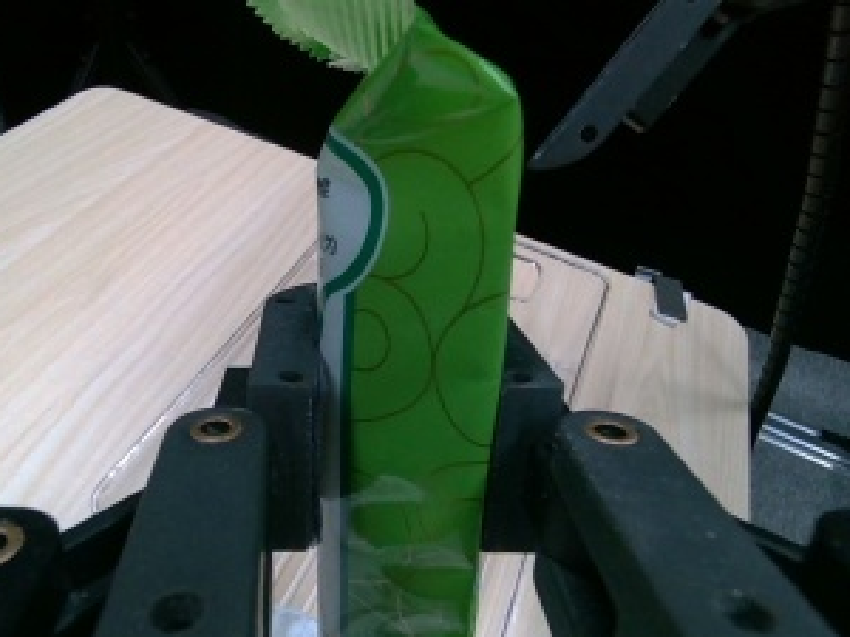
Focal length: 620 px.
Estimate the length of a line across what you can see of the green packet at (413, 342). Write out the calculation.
Physical size ≈ 2.3 cm
Opposite edges: (321, 342), (502, 342)
Size in the image = 502 - 321 = 181 px
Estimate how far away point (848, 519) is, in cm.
6.3
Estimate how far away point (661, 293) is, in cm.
46.6
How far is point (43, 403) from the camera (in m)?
0.341
